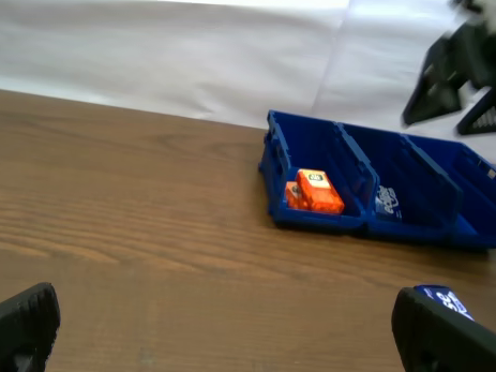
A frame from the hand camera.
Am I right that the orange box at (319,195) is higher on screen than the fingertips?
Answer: yes
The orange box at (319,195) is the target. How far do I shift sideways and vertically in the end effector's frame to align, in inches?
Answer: 3.7 right, 4.4 down
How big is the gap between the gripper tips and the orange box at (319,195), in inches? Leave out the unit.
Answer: 12.1
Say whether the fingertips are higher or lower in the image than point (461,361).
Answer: higher
